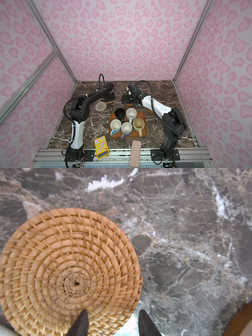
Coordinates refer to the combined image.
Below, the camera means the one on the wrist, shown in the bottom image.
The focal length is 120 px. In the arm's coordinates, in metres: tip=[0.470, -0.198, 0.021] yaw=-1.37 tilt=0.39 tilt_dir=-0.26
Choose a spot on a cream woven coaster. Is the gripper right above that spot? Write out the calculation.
Cream woven coaster: pixel (70, 280)
Where the gripper would land: (112, 313)
Error right in the picture ~ -0.031 m
Error up in the picture ~ 0.027 m
Picture right, in the arm's axes = (cos(yaw), sin(yaw)) = (cos(-1.37), sin(-1.37)) = (0.199, -0.980)
Picture up, in the arm's axes = (-sin(yaw), cos(yaw)) = (0.980, 0.199)
Move = error right * picture right + error up * picture up = -0.031 * (0.199, -0.980) + 0.027 * (0.980, 0.199) = (0.020, 0.036) m
Target = tip + move = (0.470, -0.198) + (0.020, 0.036) = (0.490, -0.162) m
Length of the move = sqrt(0.020**2 + 0.036**2) = 0.041 m
Lined up (within 0.02 m)? 0.041 >= 0.02, so no
